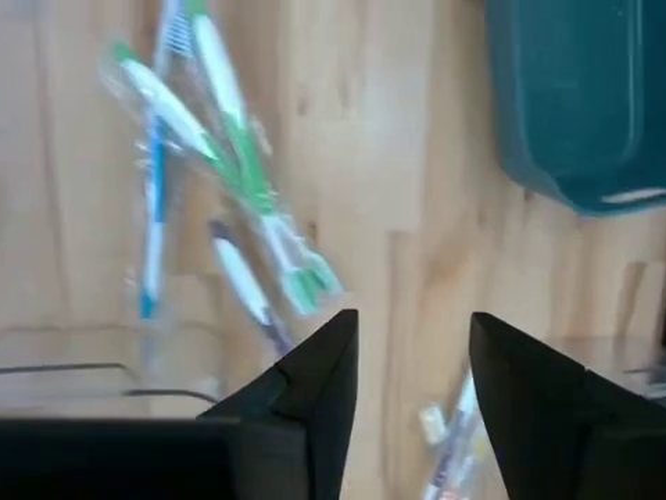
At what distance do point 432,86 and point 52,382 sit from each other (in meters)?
0.266

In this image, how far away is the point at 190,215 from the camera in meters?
0.282

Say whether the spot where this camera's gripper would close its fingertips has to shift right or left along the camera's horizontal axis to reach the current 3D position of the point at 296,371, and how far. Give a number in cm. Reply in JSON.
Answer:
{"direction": "left", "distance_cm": 2.6}

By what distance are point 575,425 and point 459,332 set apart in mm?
282

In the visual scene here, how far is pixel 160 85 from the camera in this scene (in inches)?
9.96

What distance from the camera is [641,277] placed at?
1.142 ft

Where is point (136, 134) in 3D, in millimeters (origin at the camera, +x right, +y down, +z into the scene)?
(-112, -67, 269)

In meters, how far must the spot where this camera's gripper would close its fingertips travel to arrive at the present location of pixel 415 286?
0.213

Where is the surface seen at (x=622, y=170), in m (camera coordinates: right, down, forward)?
(0.209, -0.058, 0.306)

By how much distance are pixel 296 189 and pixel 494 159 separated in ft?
0.460

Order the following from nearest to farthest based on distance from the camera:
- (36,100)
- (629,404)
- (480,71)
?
(629,404)
(36,100)
(480,71)

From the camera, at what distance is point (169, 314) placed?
29.1 cm

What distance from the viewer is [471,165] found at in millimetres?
307

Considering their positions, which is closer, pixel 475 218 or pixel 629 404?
pixel 629 404

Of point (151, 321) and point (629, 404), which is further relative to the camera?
point (151, 321)

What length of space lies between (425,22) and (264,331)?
8.83 inches

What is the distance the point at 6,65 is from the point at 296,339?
0.222m

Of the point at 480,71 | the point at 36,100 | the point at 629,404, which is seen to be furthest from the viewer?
the point at 480,71

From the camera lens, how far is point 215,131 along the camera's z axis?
0.268 metres

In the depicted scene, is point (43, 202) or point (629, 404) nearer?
point (629, 404)

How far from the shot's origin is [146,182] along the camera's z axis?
27.4 centimetres

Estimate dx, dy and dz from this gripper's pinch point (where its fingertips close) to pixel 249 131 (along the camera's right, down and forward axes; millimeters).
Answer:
(-68, -87, 156)

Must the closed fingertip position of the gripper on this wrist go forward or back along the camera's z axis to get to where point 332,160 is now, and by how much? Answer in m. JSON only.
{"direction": "forward", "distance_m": 0.183}

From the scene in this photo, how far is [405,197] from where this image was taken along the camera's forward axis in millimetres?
303

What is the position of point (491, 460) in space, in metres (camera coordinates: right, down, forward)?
(0.125, 0.165, 0.341)

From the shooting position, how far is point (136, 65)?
0.816ft

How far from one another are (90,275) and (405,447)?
248 millimetres
